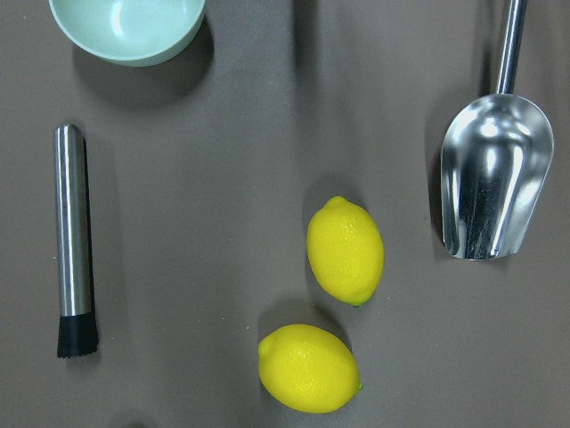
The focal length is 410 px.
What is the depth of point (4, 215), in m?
0.384
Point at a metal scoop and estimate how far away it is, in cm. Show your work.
Position in the image: (494, 178)
Opposite edges: (455, 117), (553, 149)
Span in pixels = √((553 - 455)² + (149 - 117)²) = 103 px
Actual span ≈ 9.1 cm
Distance from the camera = focal length × actual span / span in pixels = 410 × 9.1 / 103 = 36.2 cm
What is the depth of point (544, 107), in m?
0.401
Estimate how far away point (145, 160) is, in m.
0.390
